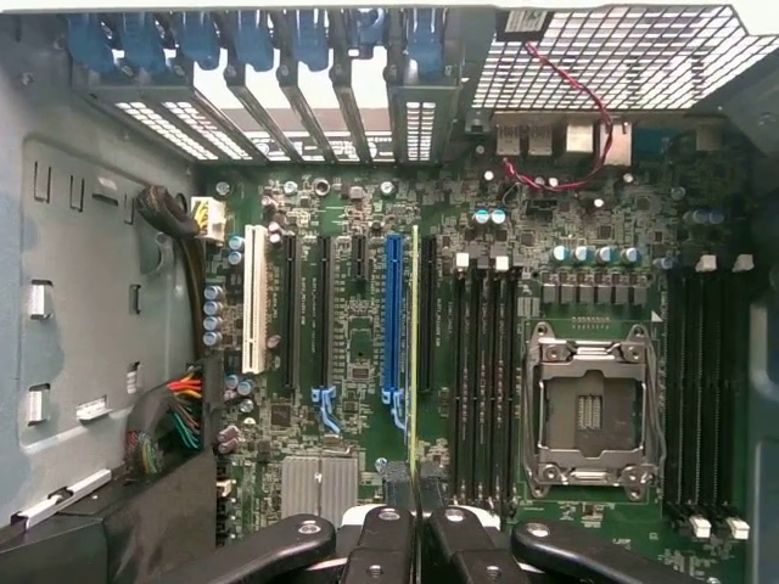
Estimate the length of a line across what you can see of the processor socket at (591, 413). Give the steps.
Physical size: about 8.4 cm
Edge pixels: (590, 486), (594, 341)
Apparent size = sqrt((594 - 590)^2 + (486 - 341)^2) = 145 px
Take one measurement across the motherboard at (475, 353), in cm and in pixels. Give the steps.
Physical size: about 30.8 cm
Edge pixels: (221, 352), (745, 356)
Apparent size = sqrt((745 - 221)^2 + (356 - 352)^2) = 524 px
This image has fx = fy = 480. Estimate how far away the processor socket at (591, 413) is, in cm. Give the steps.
Depth = focal length * physical size / apparent size = 480 * 8.4 / 145 = 27.8 cm
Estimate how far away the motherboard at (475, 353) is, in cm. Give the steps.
Depth = focal length * physical size / apparent size = 480 * 30.8 / 524 = 28.2 cm
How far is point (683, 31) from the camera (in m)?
0.172
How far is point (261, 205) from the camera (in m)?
0.290
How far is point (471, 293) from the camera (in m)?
0.281
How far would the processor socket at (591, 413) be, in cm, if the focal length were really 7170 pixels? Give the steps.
Depth = focal length * physical size / apparent size = 7170 * 8.4 / 145 = 415.4 cm
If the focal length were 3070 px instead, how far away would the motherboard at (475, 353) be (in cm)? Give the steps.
Depth = focal length * physical size / apparent size = 3070 * 30.8 / 524 = 180.5 cm
